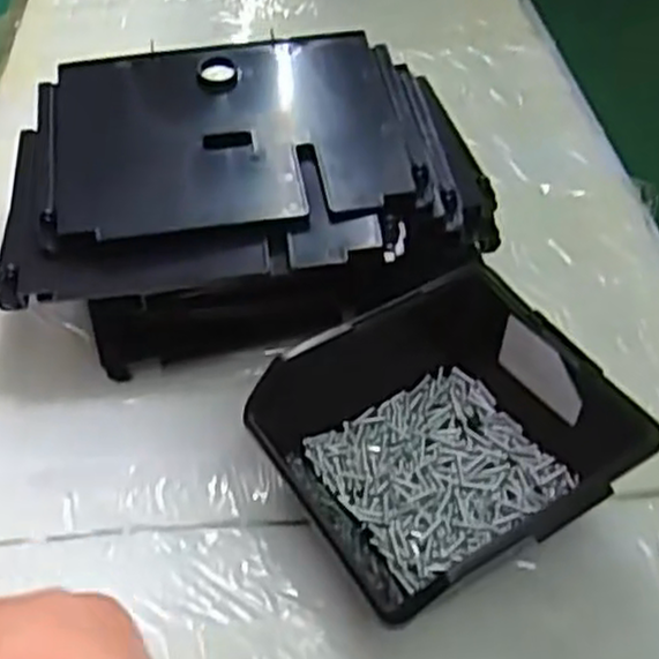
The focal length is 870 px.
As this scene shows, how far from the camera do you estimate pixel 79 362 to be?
454 millimetres

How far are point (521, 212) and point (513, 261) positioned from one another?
0.036 meters

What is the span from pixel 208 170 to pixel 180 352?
0.307 ft

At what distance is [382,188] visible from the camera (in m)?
0.400

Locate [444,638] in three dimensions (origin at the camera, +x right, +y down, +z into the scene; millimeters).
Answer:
(47, 125, 359)

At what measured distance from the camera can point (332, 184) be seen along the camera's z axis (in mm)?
400

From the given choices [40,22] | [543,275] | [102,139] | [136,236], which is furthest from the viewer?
[40,22]

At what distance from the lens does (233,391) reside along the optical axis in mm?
440

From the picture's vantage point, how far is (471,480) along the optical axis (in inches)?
15.74

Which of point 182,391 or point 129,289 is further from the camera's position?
point 182,391

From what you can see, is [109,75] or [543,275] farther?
[543,275]

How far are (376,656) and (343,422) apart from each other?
105 mm

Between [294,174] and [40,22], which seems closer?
[294,174]

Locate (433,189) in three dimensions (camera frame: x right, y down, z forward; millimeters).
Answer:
(50, -67, 421)

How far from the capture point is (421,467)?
0.400 meters

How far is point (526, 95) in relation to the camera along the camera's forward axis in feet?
2.028

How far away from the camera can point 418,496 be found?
390mm

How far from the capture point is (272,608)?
368 millimetres

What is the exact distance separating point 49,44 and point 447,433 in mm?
443

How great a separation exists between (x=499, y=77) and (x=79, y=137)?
0.331 m

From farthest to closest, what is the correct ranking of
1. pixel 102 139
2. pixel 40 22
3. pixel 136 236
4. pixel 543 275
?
1. pixel 40 22
2. pixel 543 275
3. pixel 102 139
4. pixel 136 236

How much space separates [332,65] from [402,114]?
4.4 centimetres

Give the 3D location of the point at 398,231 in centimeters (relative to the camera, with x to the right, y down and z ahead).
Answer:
(3.2, -4.5, 40.5)
